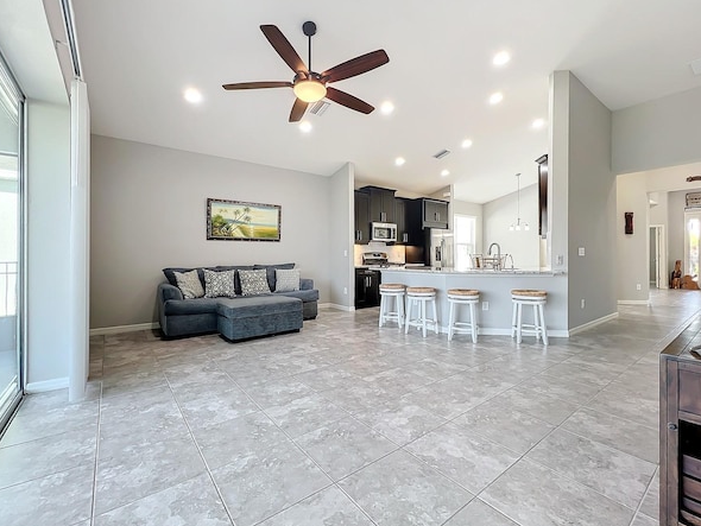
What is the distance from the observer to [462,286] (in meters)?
4.65

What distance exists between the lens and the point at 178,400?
2.51 m

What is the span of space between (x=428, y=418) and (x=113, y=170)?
5478 millimetres

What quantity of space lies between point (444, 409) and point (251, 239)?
4867mm

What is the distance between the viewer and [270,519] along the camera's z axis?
1.34m

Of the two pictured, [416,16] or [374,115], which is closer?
[416,16]

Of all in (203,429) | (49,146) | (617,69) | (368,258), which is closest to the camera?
(203,429)

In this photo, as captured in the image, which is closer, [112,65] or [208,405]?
[208,405]

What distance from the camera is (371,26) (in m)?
3.30

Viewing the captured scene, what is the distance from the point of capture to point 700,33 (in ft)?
12.1

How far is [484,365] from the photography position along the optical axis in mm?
3260

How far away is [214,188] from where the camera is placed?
5.75 m

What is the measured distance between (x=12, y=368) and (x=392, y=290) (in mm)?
4059

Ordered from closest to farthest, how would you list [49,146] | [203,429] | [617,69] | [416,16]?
[203,429] < [49,146] < [416,16] < [617,69]

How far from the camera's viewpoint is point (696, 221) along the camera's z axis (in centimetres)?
1032

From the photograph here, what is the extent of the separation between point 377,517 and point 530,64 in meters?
5.04

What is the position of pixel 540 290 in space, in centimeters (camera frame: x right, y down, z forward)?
(254, 36, 433)

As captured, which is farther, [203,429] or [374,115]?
[374,115]

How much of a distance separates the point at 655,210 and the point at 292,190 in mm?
11522

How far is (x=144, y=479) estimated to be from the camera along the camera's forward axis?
1605mm

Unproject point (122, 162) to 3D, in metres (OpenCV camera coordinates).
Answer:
(-3.49, -1.55, 4.93)

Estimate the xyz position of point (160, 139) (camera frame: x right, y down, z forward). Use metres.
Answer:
(-2.99, -1.96, 5.08)

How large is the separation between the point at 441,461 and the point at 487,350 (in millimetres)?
2318
